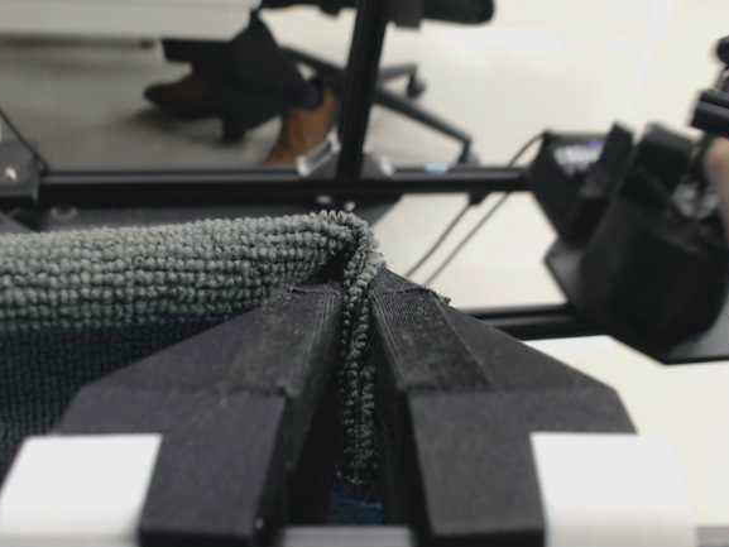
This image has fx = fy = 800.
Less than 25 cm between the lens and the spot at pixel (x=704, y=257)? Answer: No
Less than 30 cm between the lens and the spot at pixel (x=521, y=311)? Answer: No
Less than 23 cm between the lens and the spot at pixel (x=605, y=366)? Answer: No
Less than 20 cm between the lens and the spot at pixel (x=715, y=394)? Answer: No
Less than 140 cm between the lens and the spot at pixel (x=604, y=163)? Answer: Yes
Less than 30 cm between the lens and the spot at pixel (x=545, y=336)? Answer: No
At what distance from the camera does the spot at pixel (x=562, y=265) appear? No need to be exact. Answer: 57 cm
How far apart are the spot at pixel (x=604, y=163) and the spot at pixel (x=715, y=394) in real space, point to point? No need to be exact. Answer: 18 cm
